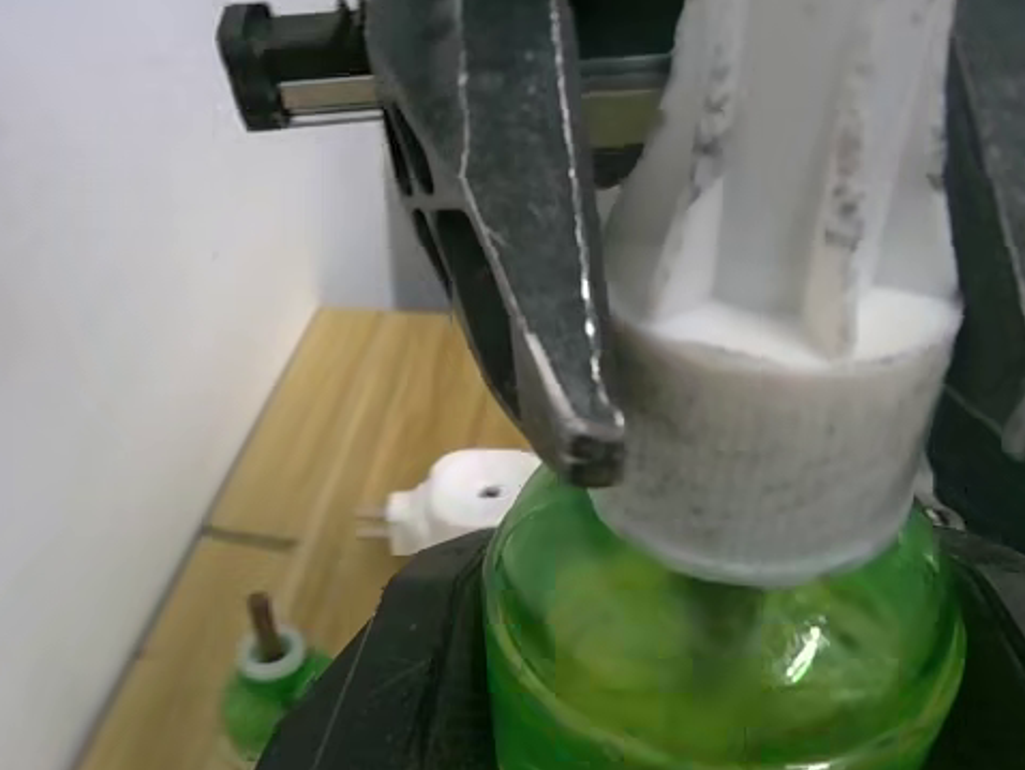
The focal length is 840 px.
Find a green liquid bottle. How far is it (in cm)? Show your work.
Position in the image: (712, 745)
Opposite edges: (491, 686), (933, 734)
Span in the image = √((933 - 491)² + (734 - 686)²) = 445 px
True span ≈ 3.6 cm
Distance = focal length × true span / span in the image = 840 × 3.6 / 445 = 6.8 cm
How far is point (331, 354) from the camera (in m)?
0.540
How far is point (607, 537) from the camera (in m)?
0.063
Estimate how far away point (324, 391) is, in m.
0.511
